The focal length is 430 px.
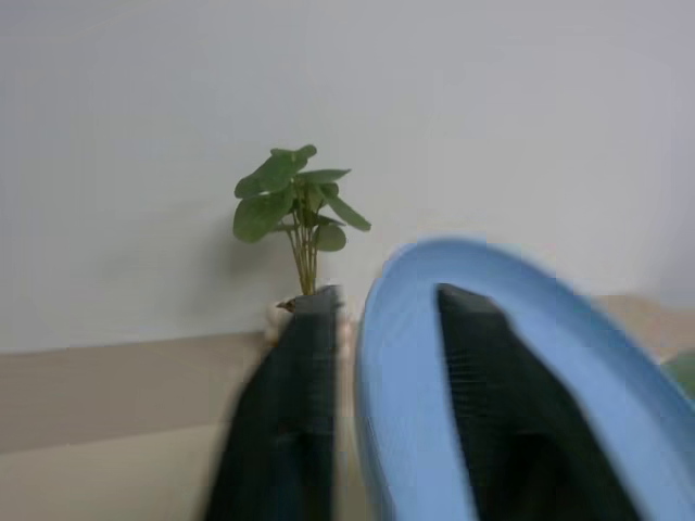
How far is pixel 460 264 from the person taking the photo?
0.669ft

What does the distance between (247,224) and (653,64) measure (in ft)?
2.617

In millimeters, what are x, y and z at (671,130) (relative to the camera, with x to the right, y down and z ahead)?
(627, -253, 815)

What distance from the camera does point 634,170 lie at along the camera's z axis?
0.810 metres

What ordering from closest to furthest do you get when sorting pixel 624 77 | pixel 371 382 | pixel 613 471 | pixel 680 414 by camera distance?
pixel 613 471 < pixel 371 382 < pixel 680 414 < pixel 624 77

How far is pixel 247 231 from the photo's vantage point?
48.0 cm

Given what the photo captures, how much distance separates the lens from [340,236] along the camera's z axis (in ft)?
1.784

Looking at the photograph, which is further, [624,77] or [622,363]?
[624,77]

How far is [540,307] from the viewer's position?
0.225 m

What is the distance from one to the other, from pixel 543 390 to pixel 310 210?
1.547ft

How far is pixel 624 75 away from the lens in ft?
2.502

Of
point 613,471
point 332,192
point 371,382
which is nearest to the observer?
point 613,471

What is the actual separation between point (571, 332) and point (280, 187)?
0.361m

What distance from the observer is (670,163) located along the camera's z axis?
2.728ft

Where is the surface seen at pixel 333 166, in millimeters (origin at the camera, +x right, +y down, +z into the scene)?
(-18, -137, 615)

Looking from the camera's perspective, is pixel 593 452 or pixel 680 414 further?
pixel 680 414

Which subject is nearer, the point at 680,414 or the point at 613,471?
the point at 613,471

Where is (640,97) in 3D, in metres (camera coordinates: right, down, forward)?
(0.542, -0.305, 0.780)

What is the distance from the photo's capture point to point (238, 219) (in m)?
0.510

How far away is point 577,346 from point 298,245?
14.90 inches

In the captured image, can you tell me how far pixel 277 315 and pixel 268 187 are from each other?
0.537ft

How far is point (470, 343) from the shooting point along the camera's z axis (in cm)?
7.6
